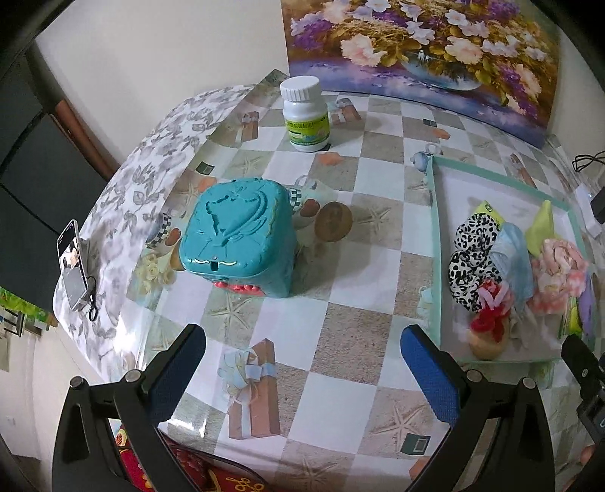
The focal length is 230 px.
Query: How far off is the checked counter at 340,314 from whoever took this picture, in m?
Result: roughly 0.20m
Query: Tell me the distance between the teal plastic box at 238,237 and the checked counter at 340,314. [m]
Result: roughly 0.11m
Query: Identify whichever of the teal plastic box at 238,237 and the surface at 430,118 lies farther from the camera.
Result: the surface at 430,118
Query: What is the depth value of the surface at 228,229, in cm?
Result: roughly 15cm
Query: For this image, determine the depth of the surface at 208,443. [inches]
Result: roughly 6in
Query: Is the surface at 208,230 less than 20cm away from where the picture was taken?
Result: yep
